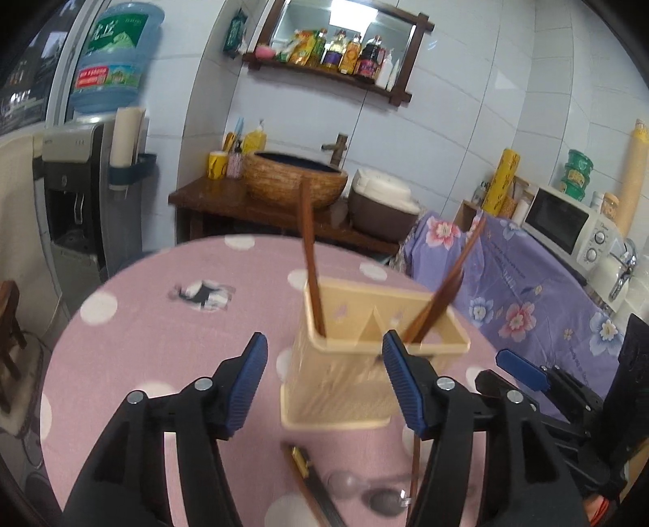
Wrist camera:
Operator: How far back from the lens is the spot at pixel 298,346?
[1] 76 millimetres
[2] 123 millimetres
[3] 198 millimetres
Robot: 3
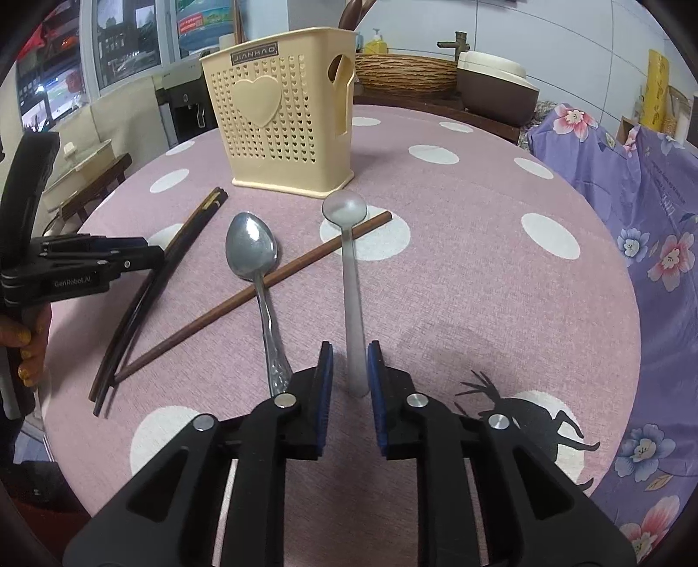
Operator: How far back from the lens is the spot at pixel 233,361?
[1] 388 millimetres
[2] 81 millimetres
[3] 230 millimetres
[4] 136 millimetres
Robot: 4
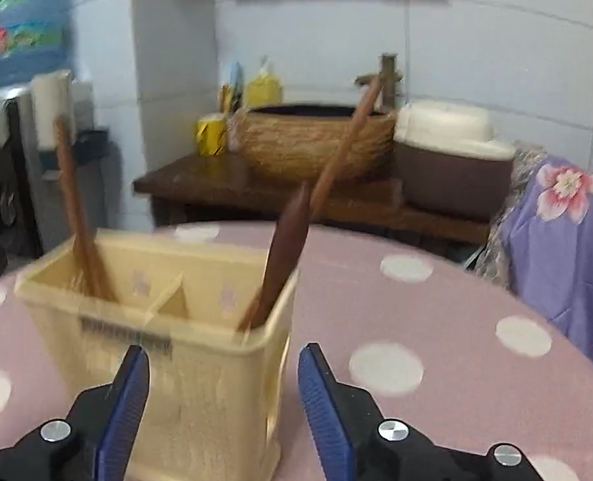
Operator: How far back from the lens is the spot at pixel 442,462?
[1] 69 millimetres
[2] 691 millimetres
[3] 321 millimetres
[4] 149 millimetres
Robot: 1
